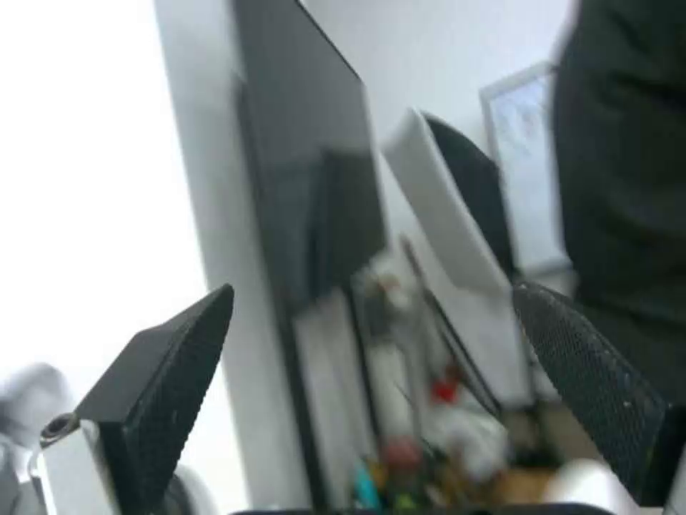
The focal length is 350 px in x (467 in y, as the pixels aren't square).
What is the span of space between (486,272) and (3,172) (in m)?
1.61

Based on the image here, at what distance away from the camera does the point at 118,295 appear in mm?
800

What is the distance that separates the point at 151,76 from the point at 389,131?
2.23 metres

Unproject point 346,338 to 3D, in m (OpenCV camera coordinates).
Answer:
(0.010, 0.233, 1.332)

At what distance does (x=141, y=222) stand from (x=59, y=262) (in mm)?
275

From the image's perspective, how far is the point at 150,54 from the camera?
72.0 cm

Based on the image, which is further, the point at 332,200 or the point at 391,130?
the point at 391,130

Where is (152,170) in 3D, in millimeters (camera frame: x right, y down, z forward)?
(-414, -141, 742)

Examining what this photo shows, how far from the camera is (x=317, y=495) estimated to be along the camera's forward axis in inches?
33.08

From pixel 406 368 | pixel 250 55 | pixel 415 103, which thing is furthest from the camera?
pixel 415 103

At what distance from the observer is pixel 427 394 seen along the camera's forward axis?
217.5cm

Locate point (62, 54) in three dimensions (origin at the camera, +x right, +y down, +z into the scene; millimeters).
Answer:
(-646, -350, 786)

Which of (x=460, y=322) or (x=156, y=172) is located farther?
(x=460, y=322)

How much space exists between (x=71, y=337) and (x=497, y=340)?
2.60 m

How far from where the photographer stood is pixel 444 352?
2680 mm

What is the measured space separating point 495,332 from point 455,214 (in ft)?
4.95

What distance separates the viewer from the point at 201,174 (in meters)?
0.78

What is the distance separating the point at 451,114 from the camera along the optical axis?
262.6 cm

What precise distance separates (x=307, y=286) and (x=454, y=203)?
2.856 feet

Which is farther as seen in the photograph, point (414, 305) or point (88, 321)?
point (414, 305)

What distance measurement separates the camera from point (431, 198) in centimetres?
155.6

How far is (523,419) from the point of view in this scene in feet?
7.62

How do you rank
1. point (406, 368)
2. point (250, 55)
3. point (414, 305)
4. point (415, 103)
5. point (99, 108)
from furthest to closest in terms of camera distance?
point (415, 103)
point (414, 305)
point (406, 368)
point (99, 108)
point (250, 55)
